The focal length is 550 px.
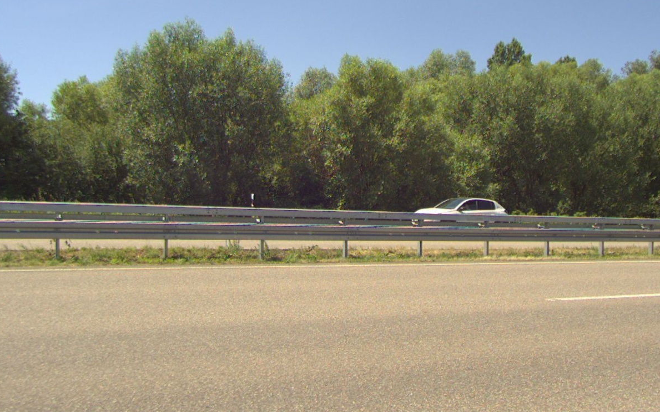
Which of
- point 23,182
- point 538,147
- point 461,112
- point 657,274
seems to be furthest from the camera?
point 461,112

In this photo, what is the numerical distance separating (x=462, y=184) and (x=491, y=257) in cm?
2165

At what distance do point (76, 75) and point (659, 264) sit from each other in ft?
115

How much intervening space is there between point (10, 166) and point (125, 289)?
2426 cm

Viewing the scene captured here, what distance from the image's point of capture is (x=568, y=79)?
3836cm

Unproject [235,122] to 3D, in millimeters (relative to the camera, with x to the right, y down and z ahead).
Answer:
(-5209, -4404, 29861)

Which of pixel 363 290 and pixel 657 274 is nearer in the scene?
pixel 363 290

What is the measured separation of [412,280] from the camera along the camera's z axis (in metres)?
8.84

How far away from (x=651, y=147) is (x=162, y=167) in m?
39.5

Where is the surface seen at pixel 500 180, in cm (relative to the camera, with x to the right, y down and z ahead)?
(1207, -174, 3919)

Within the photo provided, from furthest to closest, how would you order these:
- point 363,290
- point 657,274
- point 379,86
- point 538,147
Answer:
point 538,147
point 379,86
point 657,274
point 363,290

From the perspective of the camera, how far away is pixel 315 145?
34684 mm

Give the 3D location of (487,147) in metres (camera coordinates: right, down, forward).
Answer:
(10.92, -3.96, 38.49)

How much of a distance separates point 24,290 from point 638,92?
169 ft

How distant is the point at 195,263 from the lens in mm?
9576

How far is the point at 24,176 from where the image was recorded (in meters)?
27.3

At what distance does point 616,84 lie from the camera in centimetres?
4670

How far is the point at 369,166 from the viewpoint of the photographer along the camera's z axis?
99.8 ft

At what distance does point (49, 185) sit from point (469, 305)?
26086mm

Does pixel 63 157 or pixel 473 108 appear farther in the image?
pixel 473 108

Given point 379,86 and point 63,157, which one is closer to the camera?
point 63,157

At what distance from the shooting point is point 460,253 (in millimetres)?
12866

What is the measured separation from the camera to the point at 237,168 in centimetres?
2865
